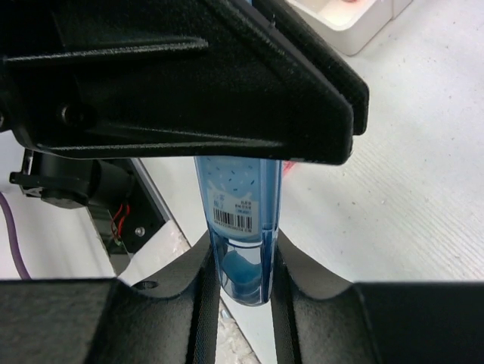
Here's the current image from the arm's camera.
<question>How far do I shift left or right to line up with the barcode at (232, 220) (centimetres)?</question>
<answer>left 0.3 cm</answer>
